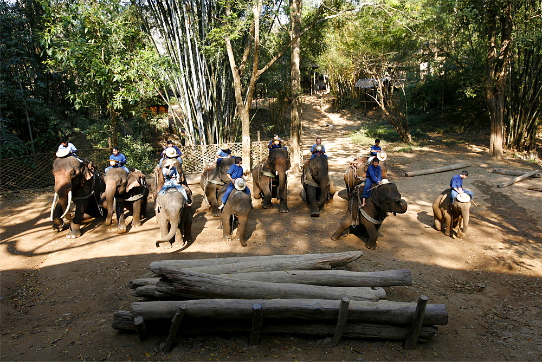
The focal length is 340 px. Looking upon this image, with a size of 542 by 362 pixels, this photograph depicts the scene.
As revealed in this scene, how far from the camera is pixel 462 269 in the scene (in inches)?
233

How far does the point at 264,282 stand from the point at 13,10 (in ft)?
47.7

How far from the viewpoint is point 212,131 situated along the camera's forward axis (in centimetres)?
1362

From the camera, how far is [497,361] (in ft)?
12.3

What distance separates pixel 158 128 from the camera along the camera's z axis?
18.2 m

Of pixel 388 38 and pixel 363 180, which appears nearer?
pixel 363 180

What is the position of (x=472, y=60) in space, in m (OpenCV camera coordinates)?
(9.63, -5.74, 16.14)

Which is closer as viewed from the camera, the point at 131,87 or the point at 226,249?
the point at 226,249

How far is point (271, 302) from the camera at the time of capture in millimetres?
3904

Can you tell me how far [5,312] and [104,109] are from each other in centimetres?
1052

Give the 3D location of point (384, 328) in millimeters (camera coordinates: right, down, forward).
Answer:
(1355, 1763, 4027)

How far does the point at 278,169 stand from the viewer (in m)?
8.88

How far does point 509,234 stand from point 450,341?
4.27m

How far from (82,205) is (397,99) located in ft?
66.3

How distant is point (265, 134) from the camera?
23.8m

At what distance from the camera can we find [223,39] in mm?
10727

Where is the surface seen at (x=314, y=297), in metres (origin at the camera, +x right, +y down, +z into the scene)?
(0.53, 1.43, 4.14)

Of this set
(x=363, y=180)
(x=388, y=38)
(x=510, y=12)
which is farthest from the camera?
(x=388, y=38)

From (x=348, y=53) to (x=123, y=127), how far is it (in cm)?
1300

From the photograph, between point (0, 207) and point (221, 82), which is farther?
point (221, 82)

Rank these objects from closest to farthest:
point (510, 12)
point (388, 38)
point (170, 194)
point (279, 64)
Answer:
point (170, 194) < point (510, 12) < point (388, 38) < point (279, 64)

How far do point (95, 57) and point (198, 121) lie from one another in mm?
4231

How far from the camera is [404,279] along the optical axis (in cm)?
450
